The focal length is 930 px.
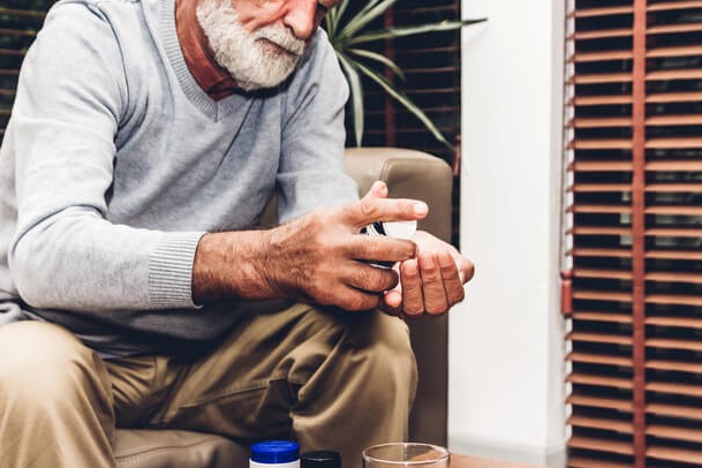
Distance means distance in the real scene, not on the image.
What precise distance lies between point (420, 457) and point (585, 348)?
5.31ft

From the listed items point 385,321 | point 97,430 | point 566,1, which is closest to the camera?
point 97,430

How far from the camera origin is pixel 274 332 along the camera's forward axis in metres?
1.52

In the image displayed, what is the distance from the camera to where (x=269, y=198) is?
69.6 inches

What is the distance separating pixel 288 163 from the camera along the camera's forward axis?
1745 millimetres

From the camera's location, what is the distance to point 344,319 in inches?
56.9

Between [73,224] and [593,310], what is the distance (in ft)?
5.25

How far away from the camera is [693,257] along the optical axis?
2.24 meters

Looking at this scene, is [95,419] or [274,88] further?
[274,88]

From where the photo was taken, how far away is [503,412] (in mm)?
2508

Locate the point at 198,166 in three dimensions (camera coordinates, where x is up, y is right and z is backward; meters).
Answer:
(0.12, -0.27, -1.61)

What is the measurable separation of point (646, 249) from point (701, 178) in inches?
9.6

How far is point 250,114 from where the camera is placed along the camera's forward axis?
1.70 m

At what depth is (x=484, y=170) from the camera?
8.14 feet

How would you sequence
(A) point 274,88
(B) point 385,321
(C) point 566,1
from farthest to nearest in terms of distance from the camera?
(C) point 566,1, (A) point 274,88, (B) point 385,321

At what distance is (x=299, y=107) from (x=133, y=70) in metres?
0.36

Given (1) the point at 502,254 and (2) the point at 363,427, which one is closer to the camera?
(2) the point at 363,427

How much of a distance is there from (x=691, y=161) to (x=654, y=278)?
298mm

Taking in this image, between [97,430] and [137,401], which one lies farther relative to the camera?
[137,401]

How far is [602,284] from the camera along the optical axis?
245 centimetres

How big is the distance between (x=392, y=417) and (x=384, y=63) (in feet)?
4.89

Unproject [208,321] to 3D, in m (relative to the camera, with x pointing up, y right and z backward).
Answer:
(-0.15, -0.24, -1.55)

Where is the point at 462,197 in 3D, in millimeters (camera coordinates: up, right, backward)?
(99, 306, -2539)
